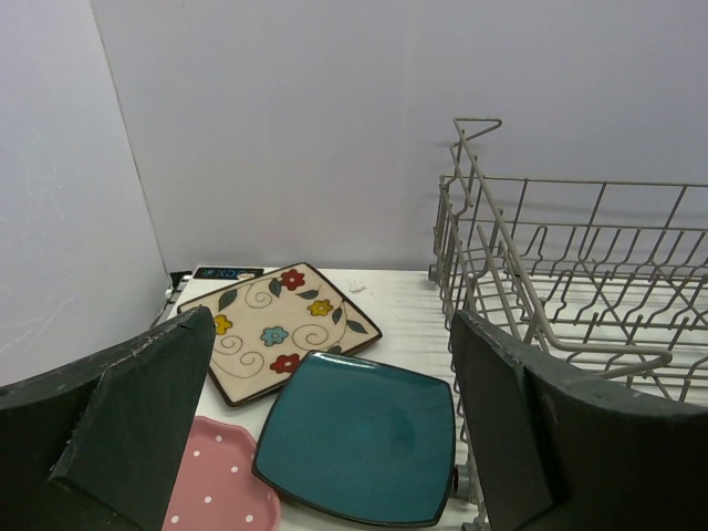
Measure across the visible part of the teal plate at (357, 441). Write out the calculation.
Real size ≈ 18.6 cm
Edges: (269, 415), (453, 464)
Apparent size = sqrt((453 - 269)^2 + (464 - 415)^2) = 190 px
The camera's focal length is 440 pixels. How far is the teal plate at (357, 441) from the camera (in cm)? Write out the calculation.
Depth = focal length * real size / apparent size = 440 * 18.6 / 190 = 43.1 cm
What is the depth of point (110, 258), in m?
0.546
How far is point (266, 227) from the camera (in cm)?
67.8
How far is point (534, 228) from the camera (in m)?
0.655
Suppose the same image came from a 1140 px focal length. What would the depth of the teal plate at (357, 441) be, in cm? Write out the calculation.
Depth = focal length * real size / apparent size = 1140 * 18.6 / 190 = 111.6 cm
